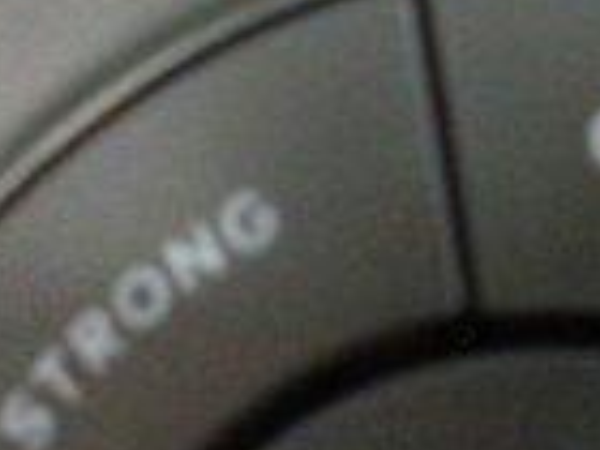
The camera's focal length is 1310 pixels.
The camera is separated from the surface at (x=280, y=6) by 5.1 centimetres.
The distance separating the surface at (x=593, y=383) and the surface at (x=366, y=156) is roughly 1.2 centimetres.
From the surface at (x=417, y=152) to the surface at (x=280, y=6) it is 0.8 centimetres.
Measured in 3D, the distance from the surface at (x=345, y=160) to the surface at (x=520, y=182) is 0.7 centimetres.
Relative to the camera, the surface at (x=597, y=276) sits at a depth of 4.6 centimetres.
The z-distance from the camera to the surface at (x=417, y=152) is 4.9 centimetres.
